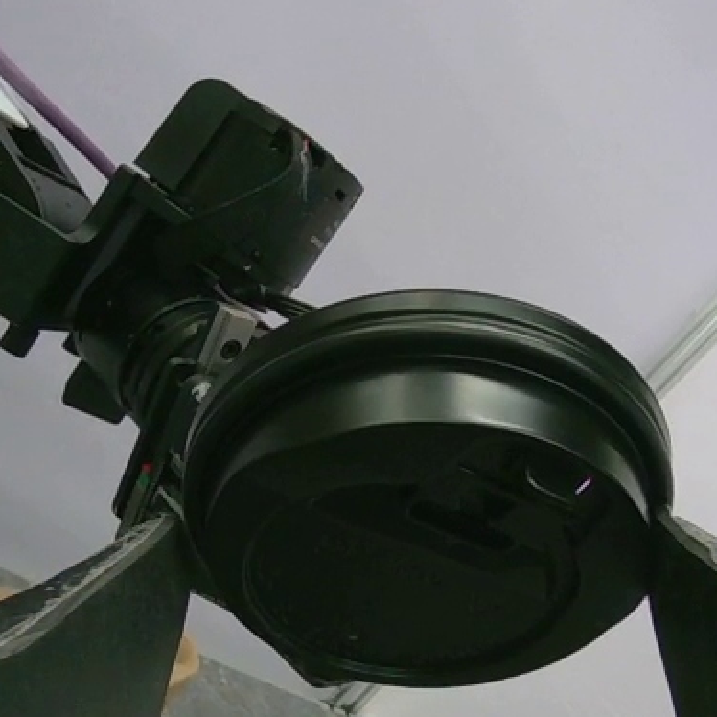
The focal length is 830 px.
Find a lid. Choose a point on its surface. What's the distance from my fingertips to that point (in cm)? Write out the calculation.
Where the fingertips would meet: pixel (414, 533), depth ≈ 15.0 cm
Lid: pixel (430, 485), depth ≈ 13.2 cm
Ahead = object depth - fingertip depth = 13.2 - 15.0 = -1.8 cm
Right of the fingertips ≈ 0.3 cm
Down from the fingertips ≈ -0.9 cm
Distance = sqrt(ahead^2 + right^2 + down^2) = sqrt((-1.8)^2 + 0.3^2 + (-0.9)^2) = 2.0 cm
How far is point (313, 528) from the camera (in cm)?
14.0
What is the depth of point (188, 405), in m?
0.221
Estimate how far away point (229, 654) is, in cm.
89.0
